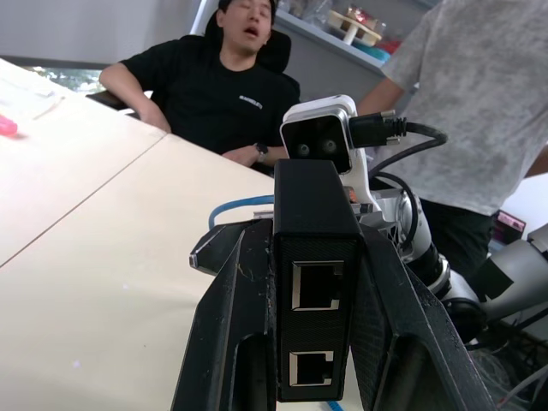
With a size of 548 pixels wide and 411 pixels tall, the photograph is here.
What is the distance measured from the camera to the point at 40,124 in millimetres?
521

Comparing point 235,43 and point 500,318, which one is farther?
point 235,43

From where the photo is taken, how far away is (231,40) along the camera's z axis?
3.485 ft

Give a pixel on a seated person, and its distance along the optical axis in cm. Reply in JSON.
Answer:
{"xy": [218, 86], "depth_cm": 108.1}

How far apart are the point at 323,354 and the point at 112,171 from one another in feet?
1.61

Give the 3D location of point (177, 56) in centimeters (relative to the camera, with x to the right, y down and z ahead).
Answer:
(-31.1, -48.5, 108.4)

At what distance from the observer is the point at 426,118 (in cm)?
88.9

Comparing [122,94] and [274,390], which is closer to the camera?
[274,390]

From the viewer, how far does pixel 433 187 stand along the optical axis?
910 millimetres

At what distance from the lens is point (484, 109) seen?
830 mm

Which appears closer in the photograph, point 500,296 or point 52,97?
point 500,296

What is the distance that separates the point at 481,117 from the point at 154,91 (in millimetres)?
949

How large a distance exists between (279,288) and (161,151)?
0.60 meters

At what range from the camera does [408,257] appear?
312 millimetres

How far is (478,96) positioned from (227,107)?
0.70 m

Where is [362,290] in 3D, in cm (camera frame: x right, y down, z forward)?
(1.9, 1.8, 7.3)

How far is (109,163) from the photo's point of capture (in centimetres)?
51.1

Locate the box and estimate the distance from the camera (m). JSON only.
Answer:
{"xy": [314, 248], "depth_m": 0.076}

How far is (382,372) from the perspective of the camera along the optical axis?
0.06 m
